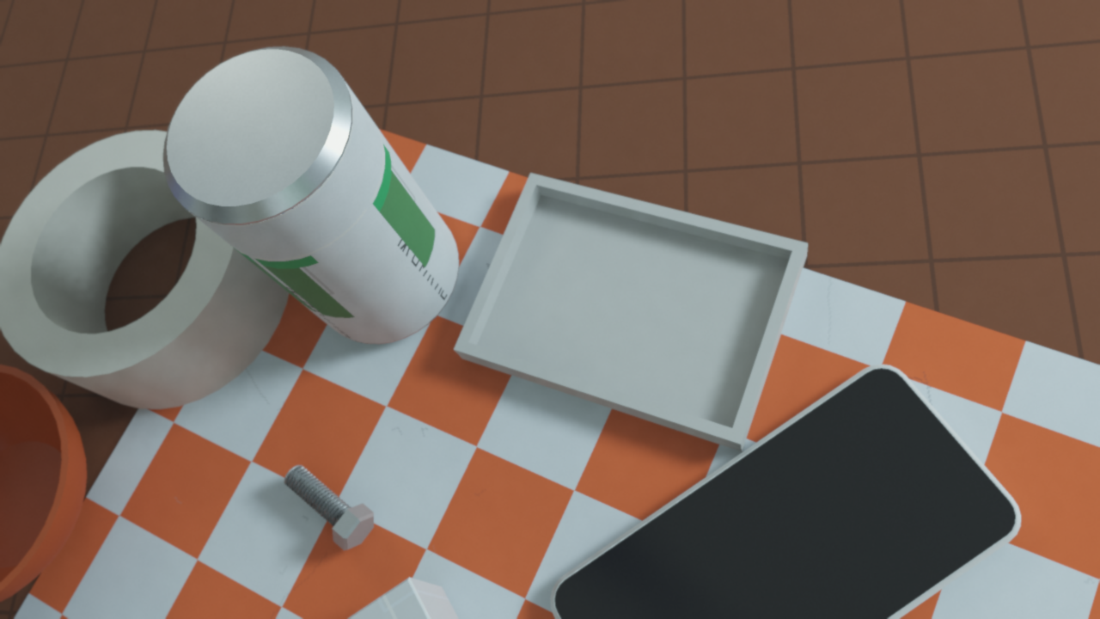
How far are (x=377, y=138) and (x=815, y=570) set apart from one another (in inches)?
8.29

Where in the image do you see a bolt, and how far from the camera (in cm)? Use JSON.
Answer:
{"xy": [332, 508], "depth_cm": 36.4}

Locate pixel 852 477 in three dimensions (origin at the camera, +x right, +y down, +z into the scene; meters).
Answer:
(0.107, 0.059, 0.330)

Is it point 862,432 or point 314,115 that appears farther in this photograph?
point 862,432

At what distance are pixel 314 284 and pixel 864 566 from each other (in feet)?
0.706

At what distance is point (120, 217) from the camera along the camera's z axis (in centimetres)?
42.9

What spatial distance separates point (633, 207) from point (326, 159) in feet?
0.456

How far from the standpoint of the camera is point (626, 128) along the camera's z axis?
0.412 m

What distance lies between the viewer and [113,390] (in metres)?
0.384

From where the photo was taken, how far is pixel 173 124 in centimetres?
30.6

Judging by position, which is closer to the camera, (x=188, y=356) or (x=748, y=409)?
(x=748, y=409)

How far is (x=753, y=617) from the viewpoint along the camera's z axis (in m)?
0.320

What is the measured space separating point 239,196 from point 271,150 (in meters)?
0.018

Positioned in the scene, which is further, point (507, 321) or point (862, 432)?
point (507, 321)

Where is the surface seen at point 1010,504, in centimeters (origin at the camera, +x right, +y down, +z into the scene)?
(15.5, 6.6, 31.6)

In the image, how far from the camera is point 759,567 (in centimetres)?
32.6

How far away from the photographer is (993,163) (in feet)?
1.216

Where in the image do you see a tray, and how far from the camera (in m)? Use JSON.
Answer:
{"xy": [635, 307], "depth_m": 0.377}

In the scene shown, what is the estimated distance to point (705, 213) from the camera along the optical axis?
38.9 cm
